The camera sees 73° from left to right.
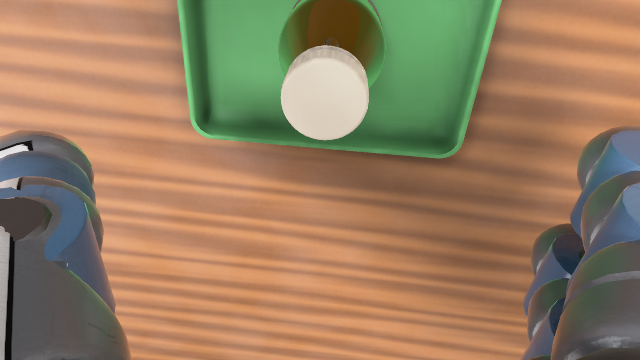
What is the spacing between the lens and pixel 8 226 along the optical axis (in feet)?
0.24

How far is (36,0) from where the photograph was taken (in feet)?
0.65

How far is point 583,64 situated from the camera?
19.6 cm

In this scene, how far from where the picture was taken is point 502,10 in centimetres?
18.6

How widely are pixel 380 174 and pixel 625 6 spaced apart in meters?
0.13

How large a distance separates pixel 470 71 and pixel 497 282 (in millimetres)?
147

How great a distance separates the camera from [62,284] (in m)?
0.07

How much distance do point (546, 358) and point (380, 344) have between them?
24.5 cm

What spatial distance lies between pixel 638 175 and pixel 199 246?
9.42 inches

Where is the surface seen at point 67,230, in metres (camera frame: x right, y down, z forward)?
(-0.044, 0.009, 0.074)

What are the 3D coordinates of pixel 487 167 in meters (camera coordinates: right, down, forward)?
(0.089, -0.007, 0.228)

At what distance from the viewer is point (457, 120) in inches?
8.03

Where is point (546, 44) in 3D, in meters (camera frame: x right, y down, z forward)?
(0.102, -0.061, 0.193)

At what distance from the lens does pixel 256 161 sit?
0.24m

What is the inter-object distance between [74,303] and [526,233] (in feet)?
0.80

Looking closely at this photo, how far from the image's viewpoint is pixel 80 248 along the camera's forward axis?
2.95 inches

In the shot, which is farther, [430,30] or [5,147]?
[430,30]

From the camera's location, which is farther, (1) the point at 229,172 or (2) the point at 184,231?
(2) the point at 184,231

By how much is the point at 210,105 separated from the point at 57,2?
0.08 meters

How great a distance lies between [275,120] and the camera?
0.22 metres

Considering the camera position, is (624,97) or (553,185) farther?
(553,185)

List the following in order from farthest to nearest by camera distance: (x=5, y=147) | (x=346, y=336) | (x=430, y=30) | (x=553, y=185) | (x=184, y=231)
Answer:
(x=346, y=336) → (x=184, y=231) → (x=553, y=185) → (x=430, y=30) → (x=5, y=147)

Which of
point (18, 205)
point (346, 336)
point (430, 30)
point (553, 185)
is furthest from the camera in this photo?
point (346, 336)
